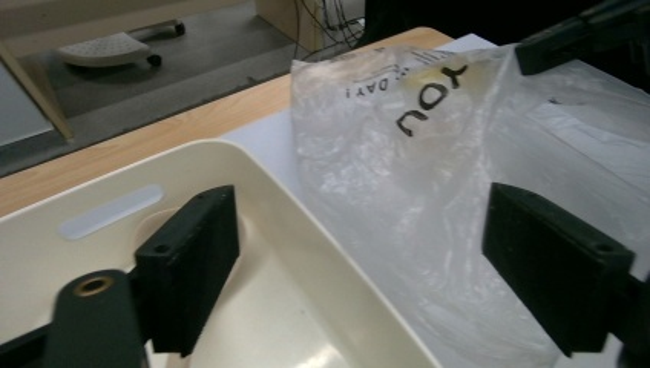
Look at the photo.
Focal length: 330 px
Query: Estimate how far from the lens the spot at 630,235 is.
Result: 31.9 cm
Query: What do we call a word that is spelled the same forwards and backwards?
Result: It is called a palindrome.
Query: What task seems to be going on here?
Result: Handling a plastic bag
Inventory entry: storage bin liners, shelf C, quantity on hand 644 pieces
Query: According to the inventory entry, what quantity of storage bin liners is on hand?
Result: There are 644 pieces on hand.
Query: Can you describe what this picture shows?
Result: A robot gripper's dark jaws are over a desk with a cream-coloured plastic bin and a clear plastic bag with printed lettering, with part of an office floor in the background.
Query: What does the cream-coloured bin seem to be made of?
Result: It seems to be made of plastic.
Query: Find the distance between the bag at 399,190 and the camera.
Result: 33.9 cm
